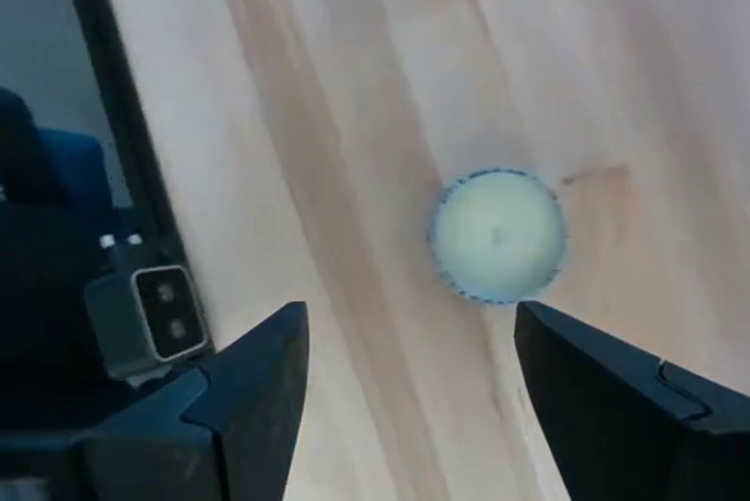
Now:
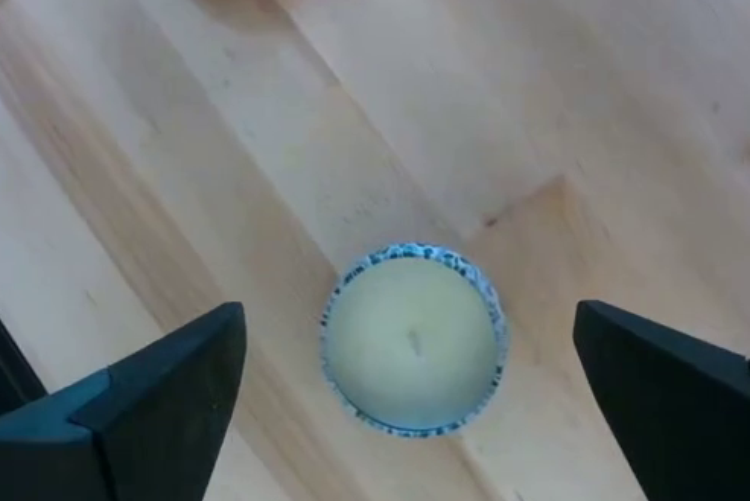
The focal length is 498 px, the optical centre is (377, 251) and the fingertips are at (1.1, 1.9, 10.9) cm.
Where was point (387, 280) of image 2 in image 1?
[491, 186]
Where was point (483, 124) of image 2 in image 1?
[586, 108]
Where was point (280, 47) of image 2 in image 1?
out of view
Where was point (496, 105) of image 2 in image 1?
[599, 100]
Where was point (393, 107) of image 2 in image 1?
[525, 70]
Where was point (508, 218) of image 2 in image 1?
[581, 183]
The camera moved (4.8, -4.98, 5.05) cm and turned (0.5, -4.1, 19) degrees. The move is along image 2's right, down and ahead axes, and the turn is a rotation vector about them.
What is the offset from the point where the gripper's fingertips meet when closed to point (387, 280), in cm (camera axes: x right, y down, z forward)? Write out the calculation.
In image 1: (491, 186)
Lens distortion: small
With the camera's turn undone = (491, 186) rotated by (-0.5, 4.1, -19) degrees = (501, 149)
Parallax in y = 149 − 280 = -131 px
Pixels from centre = 149 − 251 = -102 px
Depth = (focal length × move down − pixels from centre × move ahead) / parallax = (498 × (-4.98) − (-102) × 5.05) / (-131) = (-2480.04 − (-515.1)) / (-131) = -1964.94 / (-131) = 15.0 cm
Right of the camera = (x − centre x) × depth / focal length = (387 − 377) × 15.0 / 498 = 0.3 cm
Down from the camera = (y − centre y) × depth / focal length = (280 − 251) × 15.0 / 498 = 0.9 cm
From the fingertips = (right, down, depth) − fingertips = (0.3, 0.9, 15.0) − (1.1, 1.9, 10.9) = (-0.8, -1.0, 4.1) cm
Between the fingers? no
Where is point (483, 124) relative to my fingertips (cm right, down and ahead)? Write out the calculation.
In image 1: (586, 108)
Lens distortion: small
With the camera's turn undone = (586, 108) rotated by (-0.5, 4.1, -19) degrees = (568, 41)
Parallax in x = 568 − 483 = 85 px
Pixels from centre = 568 − 377 = 191 px
Depth = (focal length × move right − pixels from centre × move ahead) / parallax = (498 × 4.8 − 191 × 5.05) / 85 = (2390.4 − 964.55) / 85 = 1425.85 / 85 = 16.8 cm
Right of the camera = (x − centre x) × depth / focal length = (483 − 377) × 16.8 / 498 = 3.6 cm
Down from the camera = (y − centre y) × depth / focal length = (124 − 251) × 16.8 / 498 = -4.3 cm
From the fingertips = (right, down, depth) − fingertips = (3.6, -4.3, 16.8) − (1.1, 1.9, 10.9) = (2.5, -6.2, 5.9) cm
Between the fingers? no
